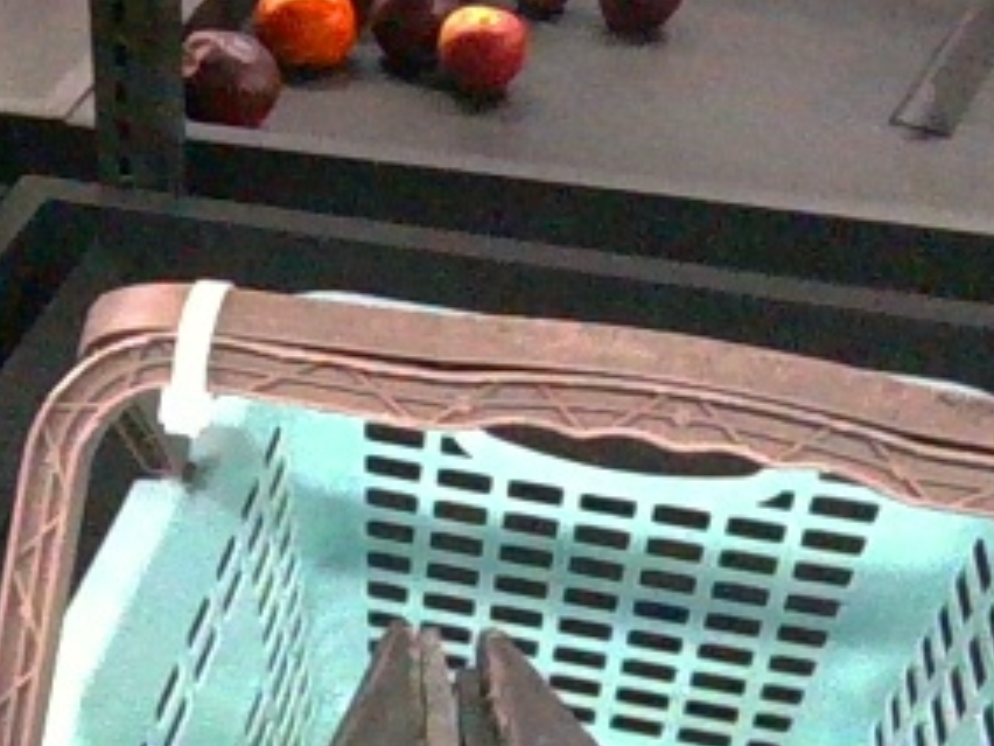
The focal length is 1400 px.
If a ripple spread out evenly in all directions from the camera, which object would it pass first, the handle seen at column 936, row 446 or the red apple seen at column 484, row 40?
the handle

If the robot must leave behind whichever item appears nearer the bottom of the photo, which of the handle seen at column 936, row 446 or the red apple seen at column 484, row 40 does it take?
the red apple

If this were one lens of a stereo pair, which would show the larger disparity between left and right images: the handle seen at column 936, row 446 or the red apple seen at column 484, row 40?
the handle

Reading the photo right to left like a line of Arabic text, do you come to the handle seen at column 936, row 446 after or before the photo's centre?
before

